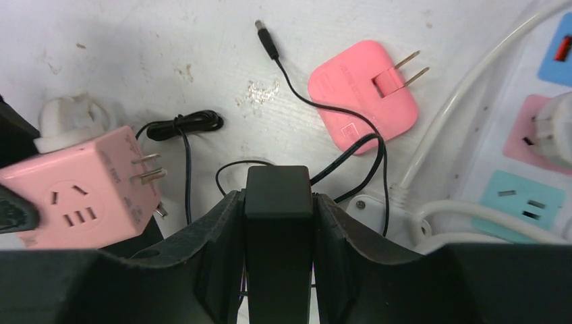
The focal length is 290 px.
Would pushing the pink adapter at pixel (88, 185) toward the white plug at pixel (553, 119) send it rightward in this image?
Yes.
A card covers exactly one half of the image, left or right. Which half must it be if the white plug at pixel (553, 119) is showing?
Left.
Swiping the pink adapter toward the gripper: right or left, from the camera's view?
Right.
Measuring distance in pixels from the image's bottom edge, which of the pink adapter or the white plug at pixel (553, 119) is farther?
The white plug.
